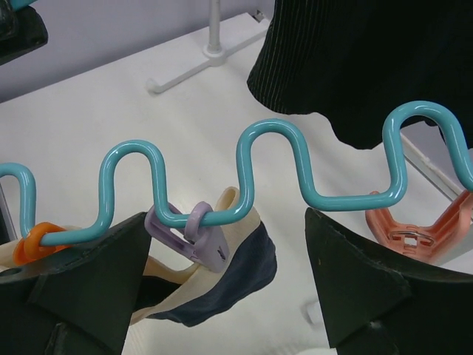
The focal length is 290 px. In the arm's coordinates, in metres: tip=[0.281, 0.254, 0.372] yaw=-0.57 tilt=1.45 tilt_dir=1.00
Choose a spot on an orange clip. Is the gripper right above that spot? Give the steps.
Orange clip: at (28, 251)
Where the gripper would land: (225, 316)
Gap right in the picture ≈ -0.065 m
Gap up in the picture ≈ -0.033 m, ignoring height (the point only appears above the landing spot because of the viewpoint)
Picture right, in the arm's axes = (cos(yaw), sin(yaw)) = (cos(-0.57), sin(-0.57)) = (0.842, -0.540)
Picture up, in the arm's axes = (-sin(yaw), cos(yaw)) = (0.540, 0.842)
Move = gap right × picture right + gap up × picture up = -0.065 × (0.842, -0.540) + (-0.033) × (0.540, 0.842) = (-0.073, 0.007) m
Goal = tip + move = (0.281, 0.254) + (-0.073, 0.007) = (0.208, 0.261) m
Length of the move = √((-0.073)² + 0.007²) = 0.073 m
Lined up (within 0.02 m)? 0.073 ≥ 0.02, so no
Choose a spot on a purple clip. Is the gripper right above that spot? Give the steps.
Purple clip: at (205, 248)
Where the gripper would land: (225, 316)
Gap right in the picture ≈ -0.008 m
Gap up in the picture ≈ -0.026 m, ignoring height (the point only appears above the landing spot because of the viewpoint)
Picture right, in the arm's axes = (cos(yaw), sin(yaw)) = (cos(-0.57), sin(-0.57)) = (0.842, -0.540)
Picture up, in the arm's axes = (-sin(yaw), cos(yaw)) = (0.540, 0.842)
Move = gap right × picture right + gap up × picture up = -0.008 × (0.842, -0.540) + (-0.026) × (0.540, 0.842) = (-0.021, -0.018) m
Goal = tip + move = (0.281, 0.254) + (-0.021, -0.018) = (0.260, 0.236) m
Length of the move = √((-0.021)² + (-0.018)²) = 0.028 m
Lined up (within 0.02 m)? 0.028 ≥ 0.02, so no
